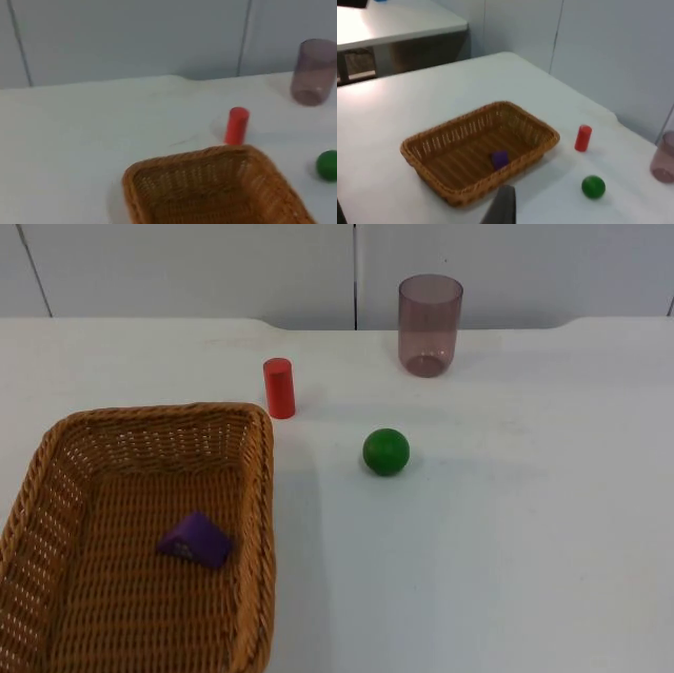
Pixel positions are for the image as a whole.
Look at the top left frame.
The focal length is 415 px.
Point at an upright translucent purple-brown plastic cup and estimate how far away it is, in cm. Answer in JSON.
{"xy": [316, 73], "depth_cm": 68.5}
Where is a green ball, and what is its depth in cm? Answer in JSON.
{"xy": [329, 165], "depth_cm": 58.8}
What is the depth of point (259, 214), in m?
0.558
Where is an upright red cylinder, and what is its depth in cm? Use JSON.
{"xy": [237, 125], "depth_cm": 63.8}
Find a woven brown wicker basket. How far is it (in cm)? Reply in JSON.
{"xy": [191, 160], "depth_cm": 56.4}
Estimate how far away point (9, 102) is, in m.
0.777
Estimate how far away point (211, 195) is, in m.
0.586
